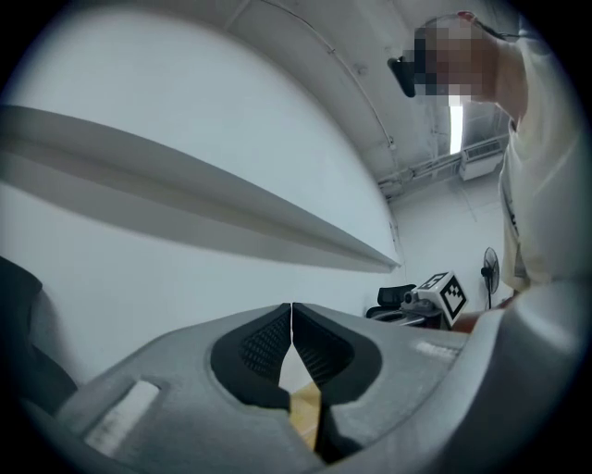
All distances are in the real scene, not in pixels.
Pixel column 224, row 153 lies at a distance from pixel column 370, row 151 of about 2.668 metres.
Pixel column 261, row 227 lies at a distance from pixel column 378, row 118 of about 2.244 metres.
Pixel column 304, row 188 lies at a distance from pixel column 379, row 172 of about 2.922 metres.
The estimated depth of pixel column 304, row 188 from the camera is 0.528 metres.
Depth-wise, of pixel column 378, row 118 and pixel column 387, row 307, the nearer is pixel column 387, row 307.
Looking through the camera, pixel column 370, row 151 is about 2.094 metres away.
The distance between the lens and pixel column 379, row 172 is 2.567 metres.
